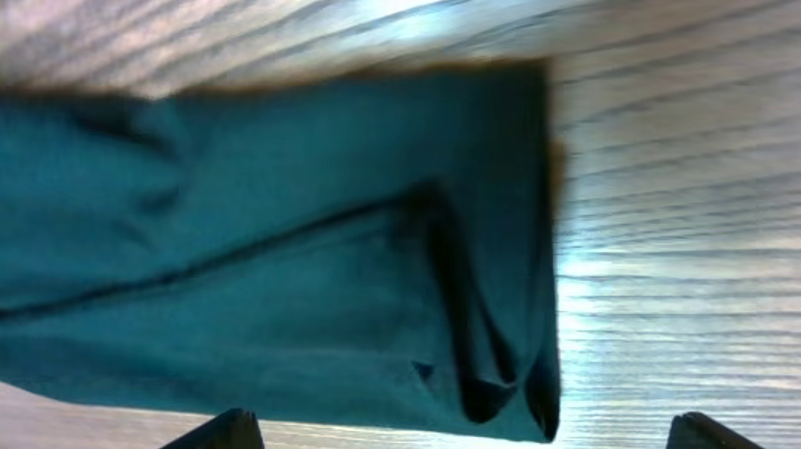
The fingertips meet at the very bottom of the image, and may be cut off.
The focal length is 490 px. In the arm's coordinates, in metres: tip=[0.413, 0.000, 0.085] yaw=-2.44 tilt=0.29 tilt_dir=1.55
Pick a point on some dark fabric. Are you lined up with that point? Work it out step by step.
Dark fabric: pixel (268, 251)
Spot straight below the gripper: (515, 211)
Offset right in the picture ≈ -0.095 m
Offset up in the picture ≈ -0.029 m
Picture right, in the arm's axes = (cos(yaw), sin(yaw)) = (cos(-2.44), sin(-2.44)) = (-0.764, -0.645)
Picture up, in the arm's axes = (-sin(yaw), cos(yaw)) = (0.645, -0.764)
Move = offset right × picture right + offset up × picture up = -0.095 × (-0.764, -0.645) + (-0.029) × (0.645, -0.764) = (0.054, 0.083) m
Goal = tip + move = (0.413, 0.000) + (0.054, 0.083) = (0.467, 0.083) m
Length of the move = √(0.054² + 0.083²) = 0.099 m
Lined up (within 0.02 m)? 0.099 ≥ 0.02, so no
